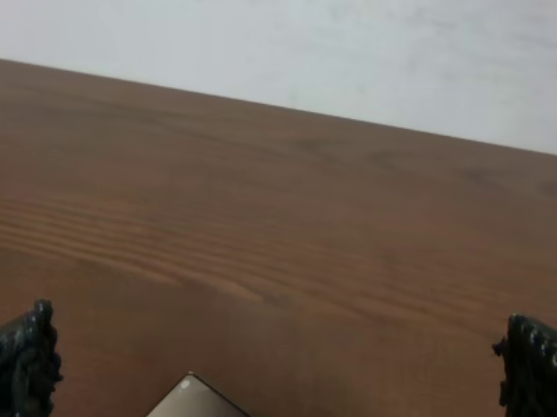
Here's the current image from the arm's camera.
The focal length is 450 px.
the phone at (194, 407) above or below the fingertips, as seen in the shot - below
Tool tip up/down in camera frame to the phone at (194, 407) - down
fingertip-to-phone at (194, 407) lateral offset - 5.3 centimeters left
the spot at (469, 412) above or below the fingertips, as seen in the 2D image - below
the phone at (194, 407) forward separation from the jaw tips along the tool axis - 9.6 centimeters
